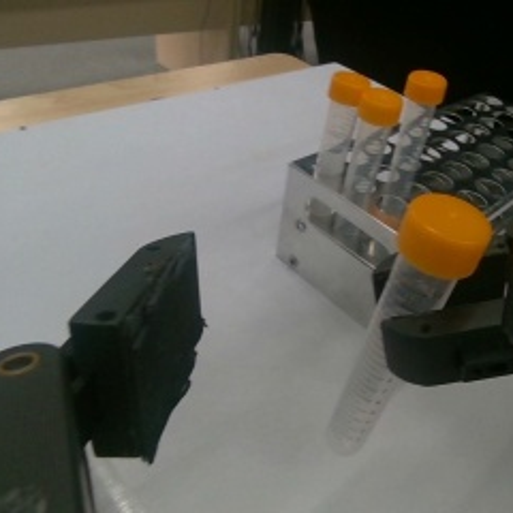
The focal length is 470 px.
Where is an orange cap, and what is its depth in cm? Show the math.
Location: (445, 227)
Edge pixels: (404, 216), (482, 255)
Apparent span = √((482 - 404)² + (255 - 216)²) = 87 px
Real span ≈ 2.0 cm
Depth = focal length · real span / apparent span = 470 · 2.0 / 87 = 10.8 cm
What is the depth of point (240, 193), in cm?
36.6
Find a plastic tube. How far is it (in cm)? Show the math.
Location: (426, 84)
Edge pixels: (382, 217), (431, 71)
Apparent span = √((431 - 382)² + (217 - 71)²) = 154 px
Real span ≈ 8.5 cm
Depth = focal length · real span / apparent span = 470 · 8.5 / 154 = 25.9 cm
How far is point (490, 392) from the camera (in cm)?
25.9
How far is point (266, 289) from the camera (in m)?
0.293
